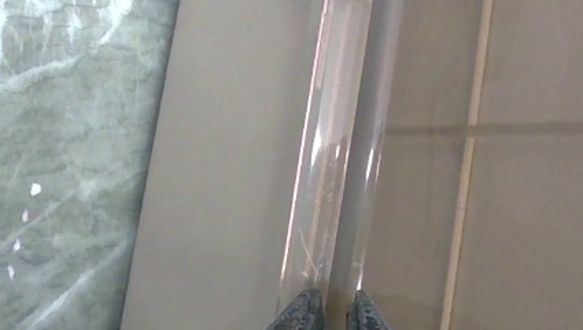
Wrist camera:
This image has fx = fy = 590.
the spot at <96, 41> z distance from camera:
23.7cm
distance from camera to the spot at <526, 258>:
14.9cm
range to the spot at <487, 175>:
15.8cm
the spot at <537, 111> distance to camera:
15.5cm
